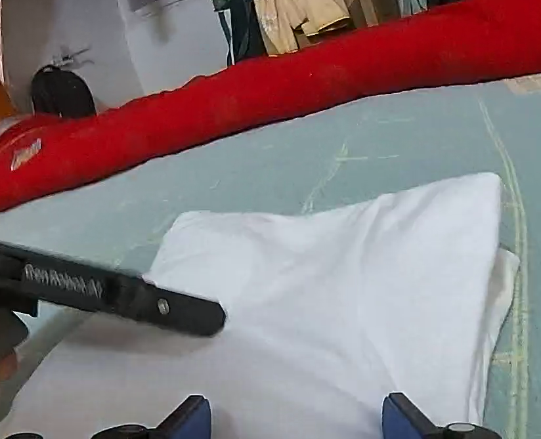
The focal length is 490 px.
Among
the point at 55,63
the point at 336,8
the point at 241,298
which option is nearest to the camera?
the point at 241,298

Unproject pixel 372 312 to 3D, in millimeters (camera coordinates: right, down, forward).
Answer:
(40, 36, 184)

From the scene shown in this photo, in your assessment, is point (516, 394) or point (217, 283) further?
point (217, 283)

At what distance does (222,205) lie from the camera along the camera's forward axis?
17.64 inches

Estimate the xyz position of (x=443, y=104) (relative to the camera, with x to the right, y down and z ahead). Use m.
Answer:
(0.216, -0.152, 0.582)

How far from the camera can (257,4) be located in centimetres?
181.6

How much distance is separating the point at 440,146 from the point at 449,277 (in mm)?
282

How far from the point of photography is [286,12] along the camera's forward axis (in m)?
1.775

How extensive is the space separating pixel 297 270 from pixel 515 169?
8.26 inches

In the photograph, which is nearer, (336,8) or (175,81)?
(336,8)

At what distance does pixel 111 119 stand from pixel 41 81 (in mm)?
1188

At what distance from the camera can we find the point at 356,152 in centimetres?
47.9

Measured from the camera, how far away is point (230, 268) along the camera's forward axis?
25.6 centimetres

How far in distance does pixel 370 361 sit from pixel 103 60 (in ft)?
8.503

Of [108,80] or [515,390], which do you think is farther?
[108,80]

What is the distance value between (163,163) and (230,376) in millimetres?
645

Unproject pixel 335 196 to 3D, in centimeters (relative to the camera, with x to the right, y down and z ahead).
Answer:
(5.1, -1.8, 37.9)

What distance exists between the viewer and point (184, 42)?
253.5 centimetres

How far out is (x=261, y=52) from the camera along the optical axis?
1889mm

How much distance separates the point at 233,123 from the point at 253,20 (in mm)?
1238

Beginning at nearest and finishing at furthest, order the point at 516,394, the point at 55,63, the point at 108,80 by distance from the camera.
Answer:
the point at 516,394 → the point at 55,63 → the point at 108,80

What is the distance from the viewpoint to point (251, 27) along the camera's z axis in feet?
6.146

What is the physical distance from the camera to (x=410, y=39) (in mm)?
709
